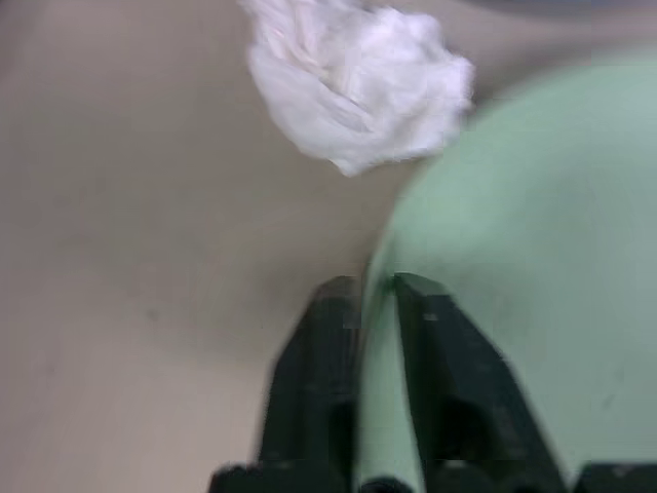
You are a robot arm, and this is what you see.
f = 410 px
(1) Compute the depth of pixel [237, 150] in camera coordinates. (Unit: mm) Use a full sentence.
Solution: The camera is separated from pixel [237, 150] by 119 millimeters.
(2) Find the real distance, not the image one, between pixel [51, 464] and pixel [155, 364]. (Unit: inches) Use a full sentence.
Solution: The straight-line distance between pixel [51, 464] and pixel [155, 364] is 1.5 inches.
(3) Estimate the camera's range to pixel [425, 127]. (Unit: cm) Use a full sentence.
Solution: Relative to the camera, pixel [425, 127] sits at a depth of 11.1 centimeters.
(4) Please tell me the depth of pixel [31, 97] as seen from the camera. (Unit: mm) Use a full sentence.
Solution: Looking through the camera, pixel [31, 97] is about 118 millimeters away.
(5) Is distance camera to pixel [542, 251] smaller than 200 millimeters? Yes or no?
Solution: yes
